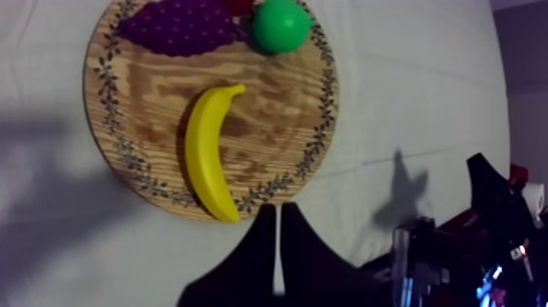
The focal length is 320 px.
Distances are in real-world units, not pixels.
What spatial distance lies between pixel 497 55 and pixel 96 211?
126.4 centimetres

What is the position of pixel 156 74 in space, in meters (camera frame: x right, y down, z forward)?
(-0.132, -0.092, 0.333)

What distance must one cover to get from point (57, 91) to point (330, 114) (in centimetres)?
35.2

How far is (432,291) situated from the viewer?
0.47 meters

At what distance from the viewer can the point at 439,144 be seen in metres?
0.61

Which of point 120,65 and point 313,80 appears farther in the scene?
point 313,80

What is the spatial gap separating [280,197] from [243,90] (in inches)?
5.49

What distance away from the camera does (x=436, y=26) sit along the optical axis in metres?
0.65

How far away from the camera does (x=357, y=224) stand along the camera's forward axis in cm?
47.5

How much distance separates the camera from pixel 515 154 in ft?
3.62

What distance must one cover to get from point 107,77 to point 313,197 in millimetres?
304

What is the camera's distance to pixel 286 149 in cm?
40.6

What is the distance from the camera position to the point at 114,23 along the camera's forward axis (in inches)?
11.49

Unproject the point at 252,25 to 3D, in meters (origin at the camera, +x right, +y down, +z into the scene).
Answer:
(-0.026, -0.160, 0.365)

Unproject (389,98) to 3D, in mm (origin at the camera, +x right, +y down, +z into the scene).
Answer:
(205, -102, 527)

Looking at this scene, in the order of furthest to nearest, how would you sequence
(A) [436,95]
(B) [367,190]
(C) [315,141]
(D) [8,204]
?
(A) [436,95] > (B) [367,190] > (C) [315,141] > (D) [8,204]

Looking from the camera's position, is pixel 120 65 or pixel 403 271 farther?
pixel 403 271

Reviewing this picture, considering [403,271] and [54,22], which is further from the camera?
[403,271]

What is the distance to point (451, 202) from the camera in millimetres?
631

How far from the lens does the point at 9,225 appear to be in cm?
24.1

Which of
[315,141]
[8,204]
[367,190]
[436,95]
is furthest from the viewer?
[436,95]

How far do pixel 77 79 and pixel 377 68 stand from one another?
0.46 meters

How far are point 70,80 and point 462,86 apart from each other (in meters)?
0.83
